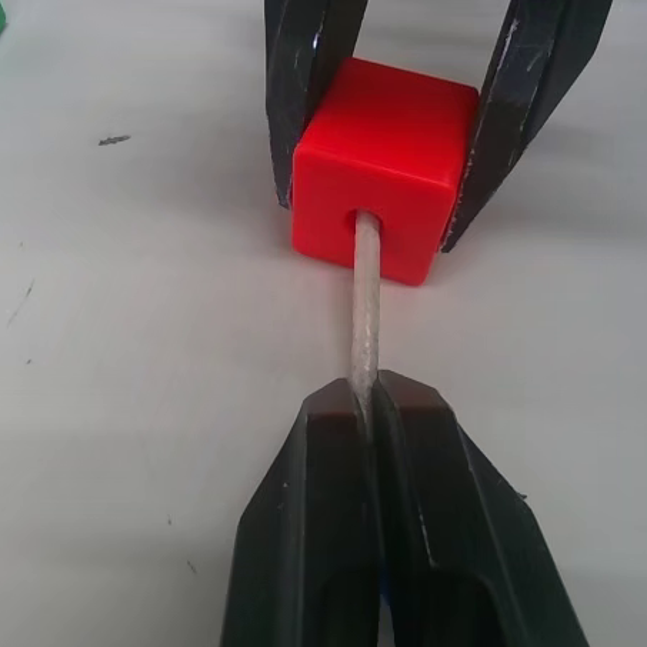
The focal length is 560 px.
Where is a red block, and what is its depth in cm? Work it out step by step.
Pixel: (382, 149)
Endpoints: (297, 146), (457, 190)
Size in pixels = √((457 − 297)² + (190 − 146)²) = 166 px
Actual size ≈ 2.8 cm
Distance from the camera = focal length × actual size / size in pixels = 560 × 2.8 / 166 = 9.4 cm
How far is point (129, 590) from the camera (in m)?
0.08
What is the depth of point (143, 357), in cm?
10.5
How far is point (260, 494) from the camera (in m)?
0.07
